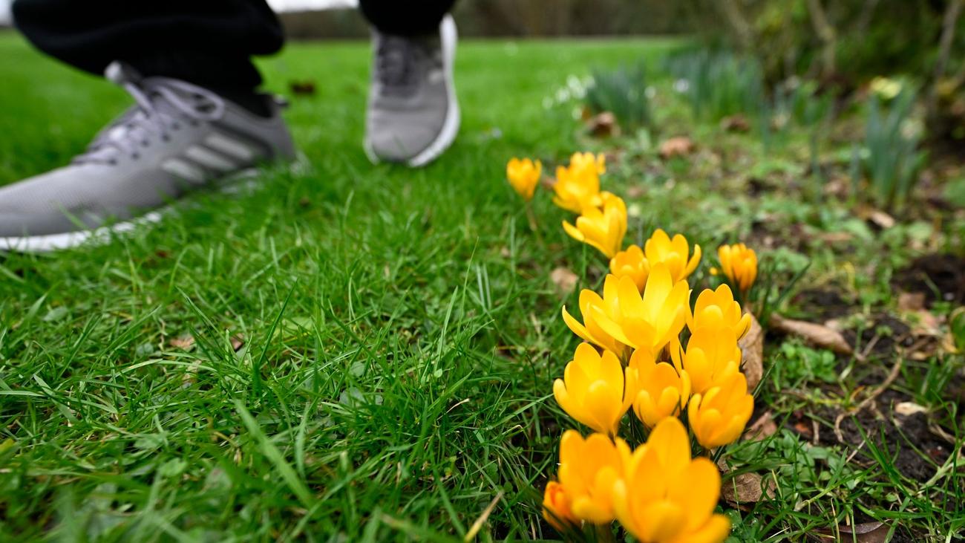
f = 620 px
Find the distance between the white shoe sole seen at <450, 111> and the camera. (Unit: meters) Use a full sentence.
The camera is separated from the white shoe sole seen at <450, 111> by 0.672 m.
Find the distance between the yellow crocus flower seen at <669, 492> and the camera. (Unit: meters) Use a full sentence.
The camera is separated from the yellow crocus flower seen at <669, 492> by 0.217 m.
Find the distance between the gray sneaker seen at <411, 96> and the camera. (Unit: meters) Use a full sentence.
The camera is separated from the gray sneaker seen at <411, 96> by 0.644 m.
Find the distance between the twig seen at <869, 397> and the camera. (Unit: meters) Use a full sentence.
The camera is separated from the twig seen at <869, 397> by 0.362 m.
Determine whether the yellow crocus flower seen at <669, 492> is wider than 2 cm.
yes
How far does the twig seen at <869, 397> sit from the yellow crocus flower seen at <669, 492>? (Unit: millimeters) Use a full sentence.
The segment joining the yellow crocus flower seen at <669, 492> and the twig seen at <869, 397> has a length of 216 mm.
